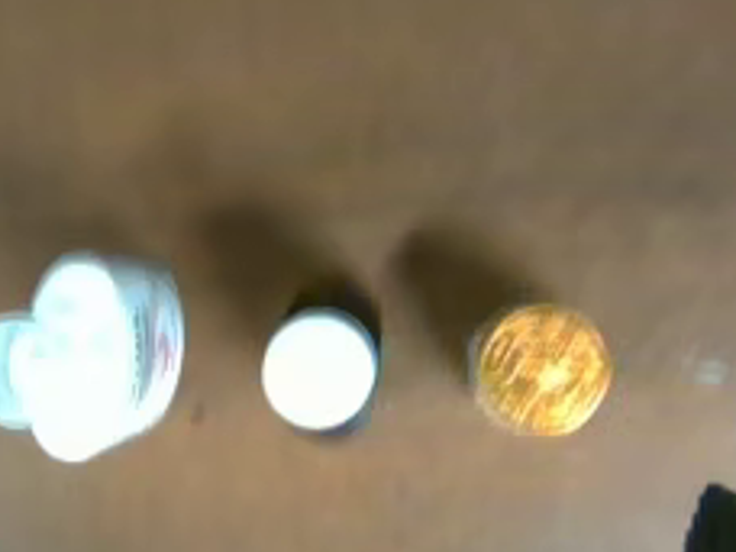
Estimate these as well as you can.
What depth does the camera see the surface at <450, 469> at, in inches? Approximately 16.0 in
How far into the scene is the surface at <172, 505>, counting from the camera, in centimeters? Approximately 41.0 cm
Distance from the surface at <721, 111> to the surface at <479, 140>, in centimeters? Approximately 8.2 cm
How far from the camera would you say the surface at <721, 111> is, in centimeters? Approximately 40.5 cm
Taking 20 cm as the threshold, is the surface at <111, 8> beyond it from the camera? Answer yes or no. Yes
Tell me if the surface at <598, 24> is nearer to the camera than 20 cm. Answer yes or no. No
